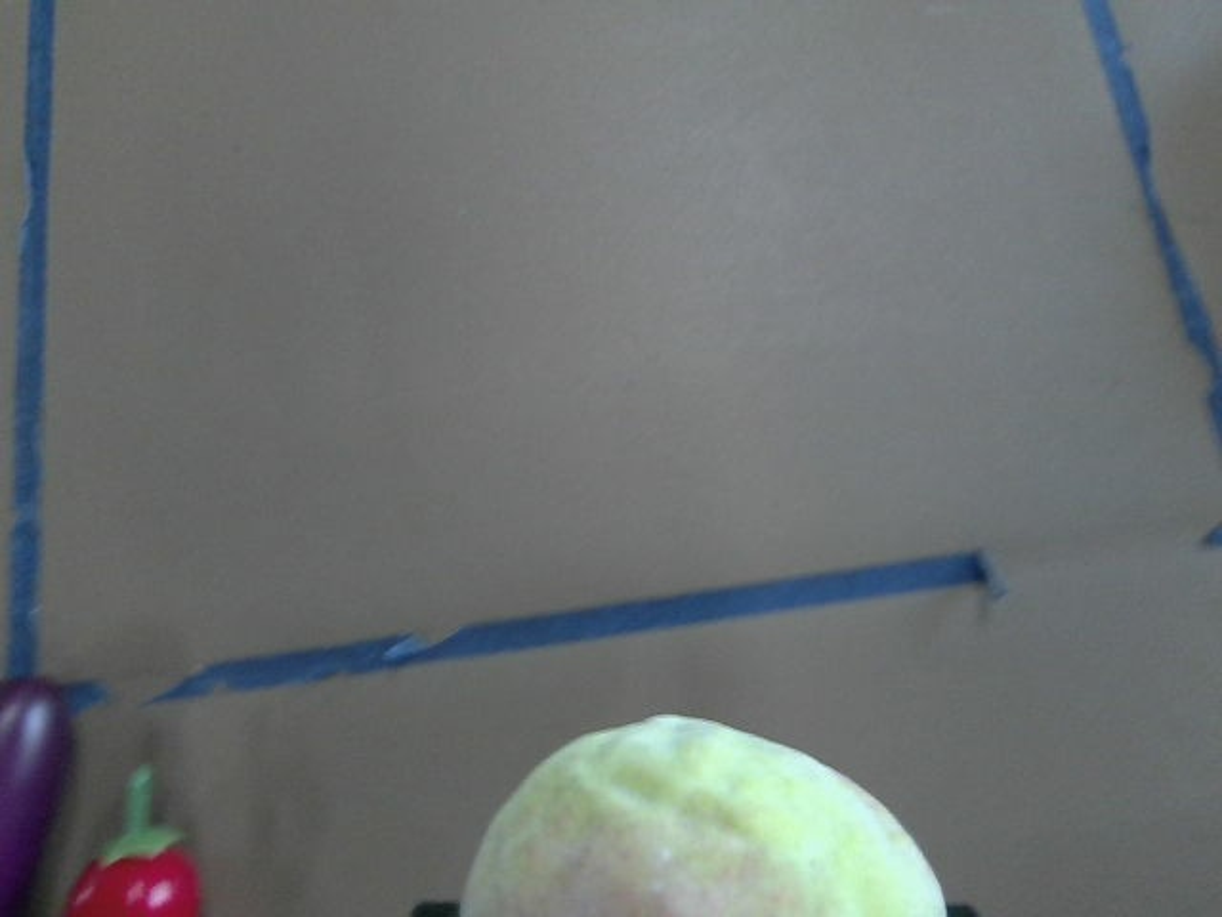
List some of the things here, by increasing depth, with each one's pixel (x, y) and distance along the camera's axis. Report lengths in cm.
red toy vegetable: [146, 872], 23.7 cm
purple toy eggplant: [35, 717], 25.2 cm
blue tape: [83, 698], 27.7 cm
blue tape: [972, 568], 28.3 cm
blue tape: [25, 539], 29.0 cm
blue tape: [1121, 81], 32.5 cm

